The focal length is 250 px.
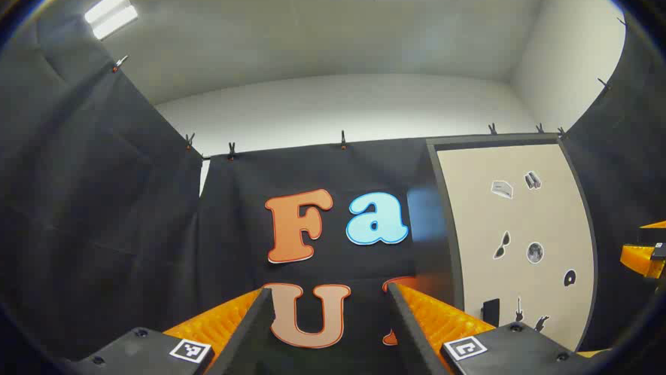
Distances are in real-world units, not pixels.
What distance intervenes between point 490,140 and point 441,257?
11.98 inches

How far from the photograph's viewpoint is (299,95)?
1871 millimetres

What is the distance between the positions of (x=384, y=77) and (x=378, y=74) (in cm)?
8.1

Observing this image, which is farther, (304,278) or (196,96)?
(196,96)

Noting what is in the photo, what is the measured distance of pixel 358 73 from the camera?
2.035 meters

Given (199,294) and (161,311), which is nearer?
(161,311)

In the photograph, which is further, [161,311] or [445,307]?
[161,311]

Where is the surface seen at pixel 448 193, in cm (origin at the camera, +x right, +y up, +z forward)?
(21.3, -1.4, 40.9)

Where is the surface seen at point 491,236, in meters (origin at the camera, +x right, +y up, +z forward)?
(0.282, -0.101, 0.353)

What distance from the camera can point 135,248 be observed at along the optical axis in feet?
1.697

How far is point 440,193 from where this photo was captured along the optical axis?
42.2 cm

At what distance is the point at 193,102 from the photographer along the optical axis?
1979 millimetres

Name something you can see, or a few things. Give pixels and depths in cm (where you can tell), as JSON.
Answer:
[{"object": "cabinet door", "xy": [518, 245], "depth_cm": 33.1}, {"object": "black cloth wall", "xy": [96, 207]}, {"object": "dark handle", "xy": [490, 312], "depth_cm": 28.6}]

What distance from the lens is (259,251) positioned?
0.848 metres

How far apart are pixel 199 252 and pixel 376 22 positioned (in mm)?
2076

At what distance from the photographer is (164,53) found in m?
1.465

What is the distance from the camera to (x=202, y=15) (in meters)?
1.212

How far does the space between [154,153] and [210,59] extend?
1.659m
